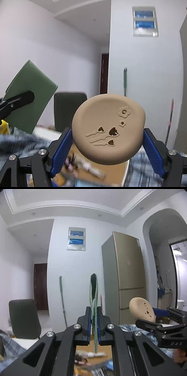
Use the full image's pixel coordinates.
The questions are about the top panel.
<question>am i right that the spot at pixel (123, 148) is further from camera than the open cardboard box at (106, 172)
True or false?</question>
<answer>False.</answer>
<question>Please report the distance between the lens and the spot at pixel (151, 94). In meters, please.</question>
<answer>1.220 meters.</answer>
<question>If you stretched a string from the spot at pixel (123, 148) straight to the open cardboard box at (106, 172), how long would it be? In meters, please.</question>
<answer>0.260 meters.</answer>
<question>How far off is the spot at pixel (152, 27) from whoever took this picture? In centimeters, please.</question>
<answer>114.1 centimeters.</answer>
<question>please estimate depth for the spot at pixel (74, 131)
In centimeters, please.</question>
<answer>11.2 centimeters.</answer>
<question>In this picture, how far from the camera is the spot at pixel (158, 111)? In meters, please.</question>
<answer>1.186 meters.</answer>
